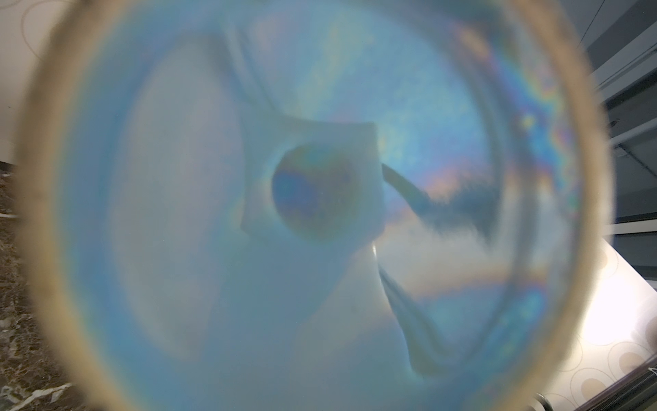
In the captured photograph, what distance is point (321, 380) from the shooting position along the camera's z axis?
0.210 ft

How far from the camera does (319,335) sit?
0.08 metres

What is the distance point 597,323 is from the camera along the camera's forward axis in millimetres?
602

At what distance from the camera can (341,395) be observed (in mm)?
59

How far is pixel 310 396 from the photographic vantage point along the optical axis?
0.06 metres

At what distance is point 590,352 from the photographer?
59.6 centimetres

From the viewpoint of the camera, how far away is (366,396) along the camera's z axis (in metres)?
0.18

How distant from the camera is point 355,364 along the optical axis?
180mm

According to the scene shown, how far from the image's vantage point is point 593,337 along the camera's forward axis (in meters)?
0.60
